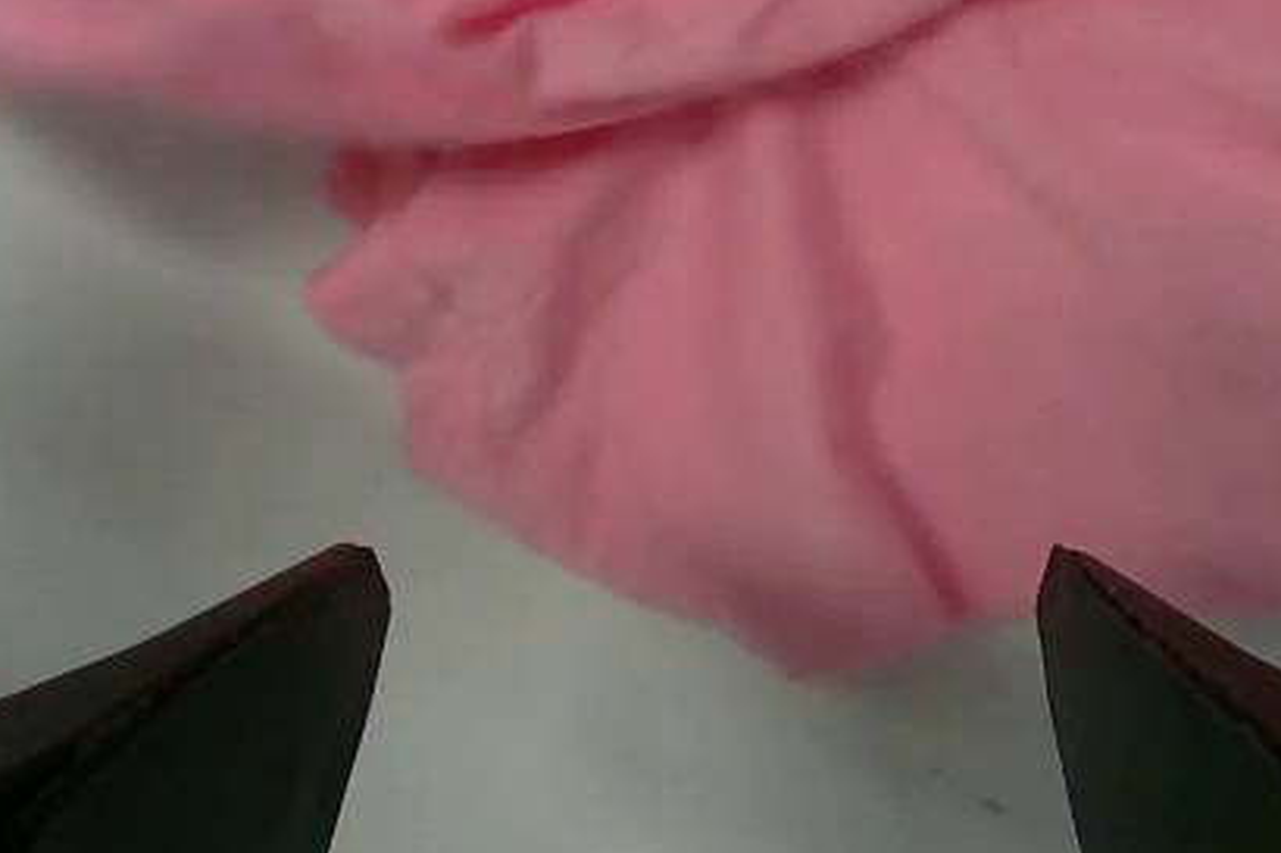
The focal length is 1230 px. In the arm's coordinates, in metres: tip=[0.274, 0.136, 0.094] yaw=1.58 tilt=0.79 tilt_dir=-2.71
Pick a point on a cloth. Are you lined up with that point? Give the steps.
Cloth: pixel (1160, 120)
Where the gripper would land if lowered vertically: (905, 452)
Gap right in the picture ≈ 0.042 m
Gap up in the picture ≈ 0.058 m
Picture right, in the arm's axes = (cos(yaw), sin(yaw)) = (cos(1.58), sin(1.58)) = (-0.009, 1.000)
Picture up, in the arm's axes = (-sin(yaw), cos(yaw)) = (-1.000, -0.009)
Move = gap right * picture right + gap up * picture up = 0.042 * (-0.009, 1.000) + 0.058 * (-1.000, -0.009) = (-0.058, 0.041) m
New position = tip + move = (0.274, 0.136) + (-0.058, 0.041) = (0.216, 0.177) m
Length of the move = sqrt((-0.058)^2 + 0.041^2) = 0.071 m
Lined up (within 0.02 m)? 0.071 >= 0.02, so no
